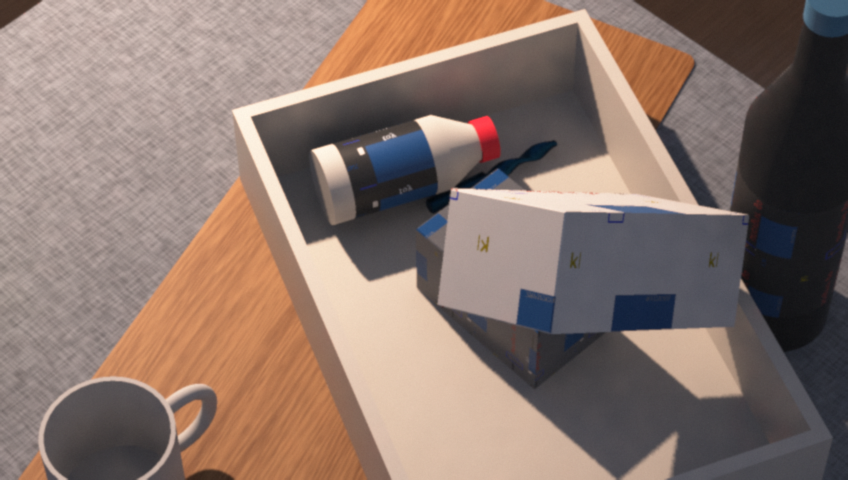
estimated 3D distance, the mug at <120, 431> to the box at <591, 261>: 34 cm
sensor-to-mug at <120, 431> distance: 143 cm
est. distance the surface at <769, 43> to the bottle at <798, 181>: 156 cm
depth of the surface at <773, 140>: 134 cm
